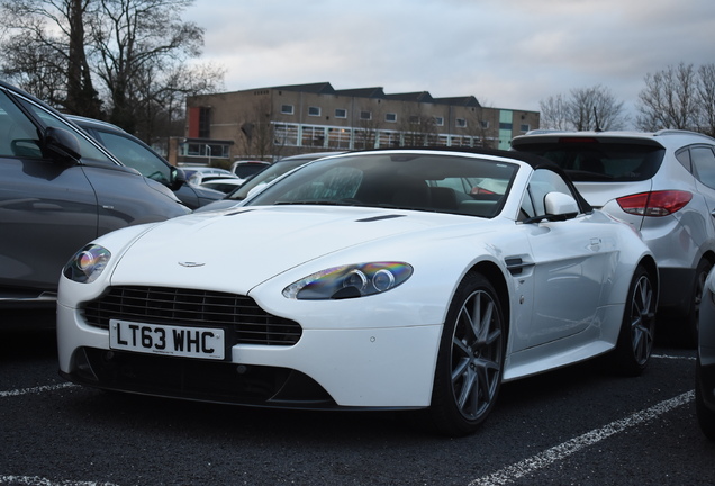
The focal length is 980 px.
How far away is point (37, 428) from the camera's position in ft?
13.5

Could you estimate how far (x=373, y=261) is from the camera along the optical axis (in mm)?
3945

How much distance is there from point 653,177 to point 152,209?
3.61m

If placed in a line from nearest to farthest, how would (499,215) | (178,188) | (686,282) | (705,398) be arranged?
(705,398), (499,215), (686,282), (178,188)

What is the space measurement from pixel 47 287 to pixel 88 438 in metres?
1.87

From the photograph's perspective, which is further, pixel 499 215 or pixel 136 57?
pixel 136 57

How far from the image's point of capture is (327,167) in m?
5.79

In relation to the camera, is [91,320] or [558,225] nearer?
[91,320]

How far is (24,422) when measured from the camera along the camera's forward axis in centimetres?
421

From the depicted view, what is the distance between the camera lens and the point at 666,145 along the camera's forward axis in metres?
7.34

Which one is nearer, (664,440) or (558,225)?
(664,440)

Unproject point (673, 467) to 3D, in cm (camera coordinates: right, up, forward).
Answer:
(126, -89, 389)

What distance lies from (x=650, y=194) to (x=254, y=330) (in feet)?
13.9

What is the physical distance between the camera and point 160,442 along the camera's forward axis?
393 centimetres

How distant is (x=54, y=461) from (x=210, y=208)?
12.8ft

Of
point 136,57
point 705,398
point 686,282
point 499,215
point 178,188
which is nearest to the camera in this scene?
point 705,398

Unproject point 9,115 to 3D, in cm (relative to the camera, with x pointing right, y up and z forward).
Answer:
(-208, 76, 586)

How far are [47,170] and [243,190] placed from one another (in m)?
3.53

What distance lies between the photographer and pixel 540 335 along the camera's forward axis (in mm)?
4996

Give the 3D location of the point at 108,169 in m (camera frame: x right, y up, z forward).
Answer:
(-1.62, 0.48, 6.35)

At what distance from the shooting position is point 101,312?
4.18 meters

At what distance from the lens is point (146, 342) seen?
3.96 metres

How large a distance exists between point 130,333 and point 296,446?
82cm
